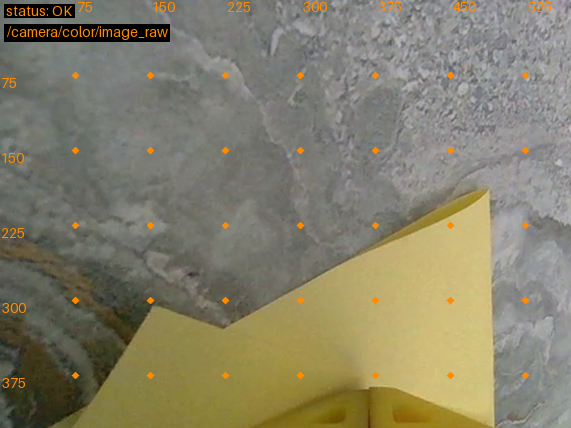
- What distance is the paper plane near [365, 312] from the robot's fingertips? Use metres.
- about 0.020 m
